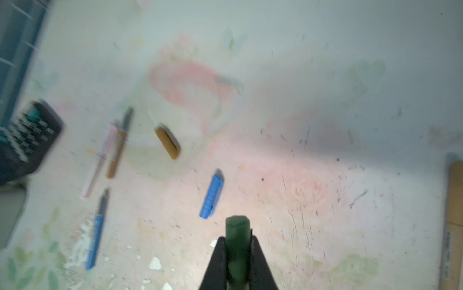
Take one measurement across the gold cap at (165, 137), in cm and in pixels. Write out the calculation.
Real size ≈ 6.0 cm
Opposite edges: (158, 125), (178, 156)
Size in the image = √((178 − 158)² + (156 − 125)²) = 37 px
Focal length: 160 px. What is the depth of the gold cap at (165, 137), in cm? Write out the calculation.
Depth = focal length × real size / size in the image = 160 × 6.0 / 37 = 25.9 cm
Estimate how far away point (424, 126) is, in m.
0.183
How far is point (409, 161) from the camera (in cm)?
18.2
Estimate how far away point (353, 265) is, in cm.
18.1
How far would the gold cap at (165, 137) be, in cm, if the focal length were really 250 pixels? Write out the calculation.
Depth = focal length × real size / size in the image = 250 × 6.0 / 37 = 40.5 cm
